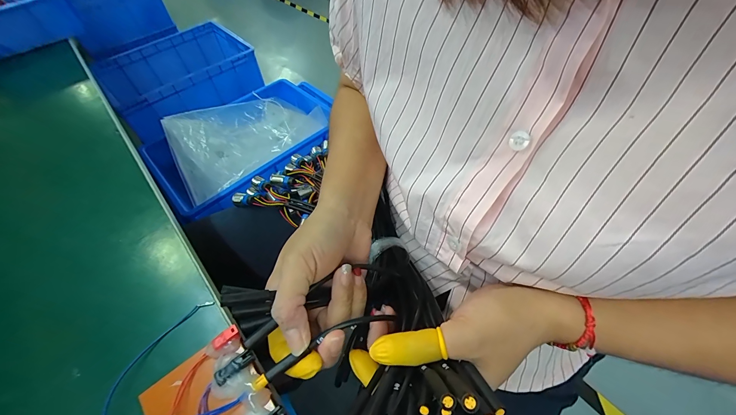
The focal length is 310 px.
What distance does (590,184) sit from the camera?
0.558 feet

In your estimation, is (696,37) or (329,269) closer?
(696,37)

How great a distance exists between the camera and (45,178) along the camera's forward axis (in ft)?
2.408

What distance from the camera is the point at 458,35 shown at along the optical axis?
19.8 centimetres

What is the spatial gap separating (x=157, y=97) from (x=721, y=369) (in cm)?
131.3

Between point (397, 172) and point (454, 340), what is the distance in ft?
0.416

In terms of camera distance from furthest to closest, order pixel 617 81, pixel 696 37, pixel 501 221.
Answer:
pixel 501 221 > pixel 617 81 > pixel 696 37

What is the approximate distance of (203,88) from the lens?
3.364 feet

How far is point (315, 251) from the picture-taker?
0.744 feet

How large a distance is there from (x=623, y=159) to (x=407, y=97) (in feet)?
0.453

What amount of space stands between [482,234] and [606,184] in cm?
7.4

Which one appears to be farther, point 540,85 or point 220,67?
point 220,67

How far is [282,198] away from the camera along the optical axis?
16.92 inches

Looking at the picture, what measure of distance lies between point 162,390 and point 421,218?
0.726 feet

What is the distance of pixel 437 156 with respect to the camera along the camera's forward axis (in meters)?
0.227

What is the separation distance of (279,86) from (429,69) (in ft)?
2.556

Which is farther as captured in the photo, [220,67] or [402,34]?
[220,67]

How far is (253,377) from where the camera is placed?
0.212 meters

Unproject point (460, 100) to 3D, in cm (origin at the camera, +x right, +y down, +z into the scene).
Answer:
(6.1, -7.1, 20.6)

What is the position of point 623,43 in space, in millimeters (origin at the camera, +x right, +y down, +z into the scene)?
(125, -80, 151)

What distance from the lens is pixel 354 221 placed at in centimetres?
26.9

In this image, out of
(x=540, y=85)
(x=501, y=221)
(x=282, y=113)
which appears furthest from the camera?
(x=282, y=113)

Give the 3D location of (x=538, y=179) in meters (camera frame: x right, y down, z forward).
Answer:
(0.104, -0.017, 0.189)
